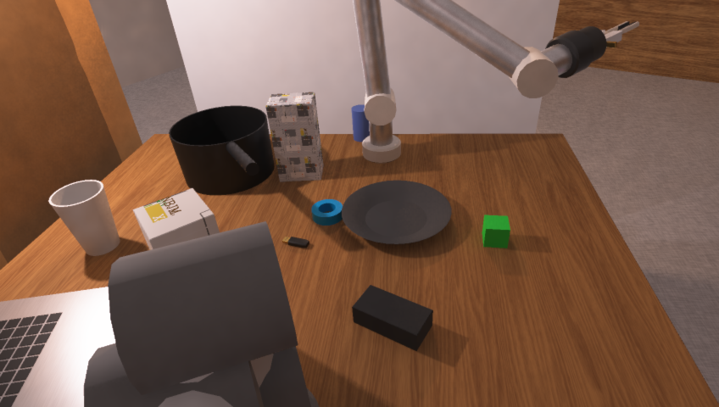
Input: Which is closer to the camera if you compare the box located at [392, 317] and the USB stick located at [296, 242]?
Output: The box is the nearer one.
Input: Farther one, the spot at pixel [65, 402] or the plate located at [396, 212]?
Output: The plate located at [396, 212] is further.
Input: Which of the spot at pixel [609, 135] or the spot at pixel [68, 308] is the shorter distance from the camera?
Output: Pretty sure it's the spot at pixel [68, 308].
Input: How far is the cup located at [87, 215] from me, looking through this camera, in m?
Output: It's about 0.720 m away.
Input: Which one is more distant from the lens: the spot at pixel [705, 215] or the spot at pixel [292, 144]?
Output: That would be the spot at pixel [705, 215].
